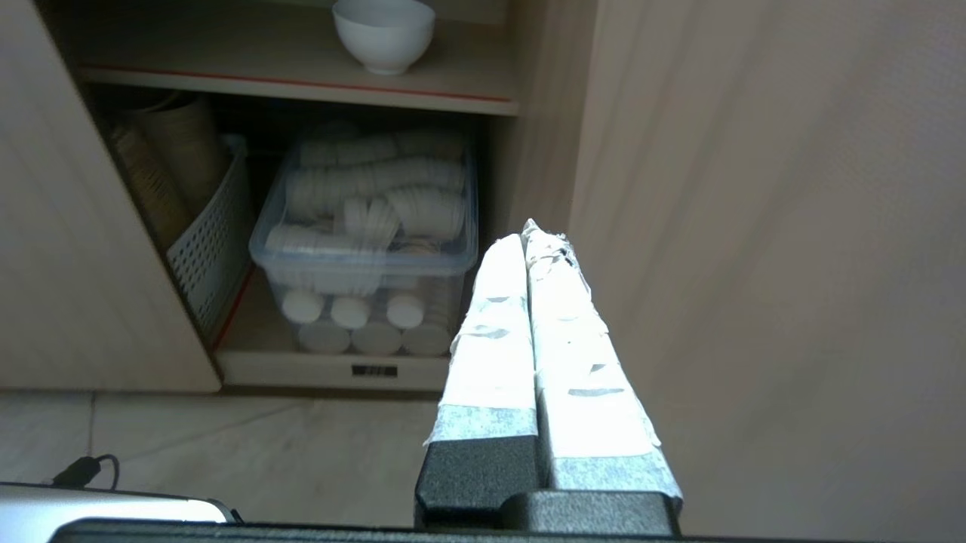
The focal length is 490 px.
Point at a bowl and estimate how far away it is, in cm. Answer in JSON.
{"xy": [370, 40], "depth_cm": 52.9}
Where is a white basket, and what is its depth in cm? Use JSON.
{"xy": [209, 250], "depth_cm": 73.9}
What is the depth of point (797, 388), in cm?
15.4
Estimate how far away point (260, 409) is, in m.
0.789
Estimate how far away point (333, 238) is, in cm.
66.7
